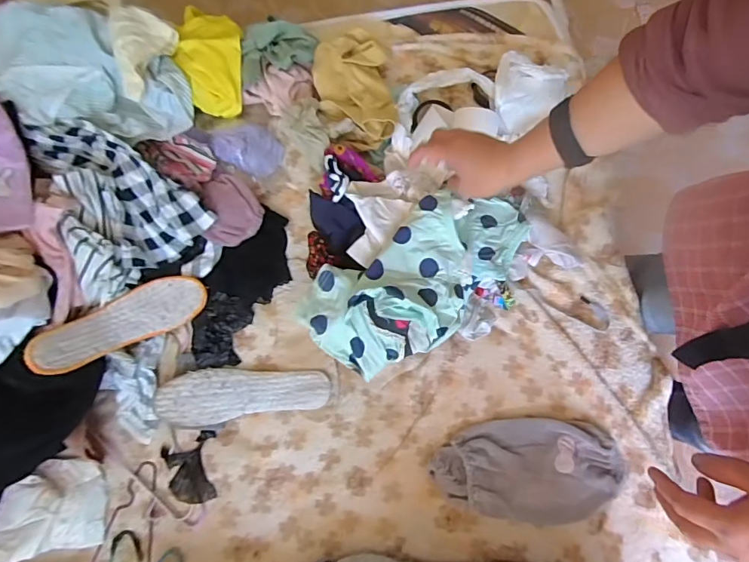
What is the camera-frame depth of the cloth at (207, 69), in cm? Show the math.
Edges: (205, 13), (207, 116)
Real span parallel to the image plane ≈ 16.8 cm
Span in pixels = √((207 − 205)² + (116 − 13)²) = 103 px
Focal length ≈ 450 px
Distance from the camera = focal length × real span ÷ span in pixels = 450 × 16.8 ÷ 103 = 73.4 cm
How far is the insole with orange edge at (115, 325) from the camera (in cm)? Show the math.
Edges: (24, 362), (206, 288)
Real span parallel to the image plane ≈ 28.5 cm
Span in pixels = √((206 − 24)² + (362 − 288)²) = 196 px
Distance from the camera = focal length × real span ÷ span in pixels = 450 × 28.5 ÷ 196 = 65.4 cm
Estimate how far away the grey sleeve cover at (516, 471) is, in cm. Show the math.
Edges: (431, 471), (625, 471)
Real span parallel to the image plane ≈ 28.1 cm
Span in pixels = 625 − 431 = 194 px
Distance from the camera = focal length × real span ÷ span in pixels = 450 × 28.1 ÷ 194 = 65.2 cm
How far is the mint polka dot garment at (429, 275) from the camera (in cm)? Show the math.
Edges: (323, 352), (524, 213)
Real span parallel to the image plane ≈ 33.5 cm
Span in pixels = √((524 − 323)² + (352 − 213)²) = 244 px
Distance from the camera = focal length × real span ÷ span in pixels = 450 × 33.5 ÷ 244 = 61.8 cm
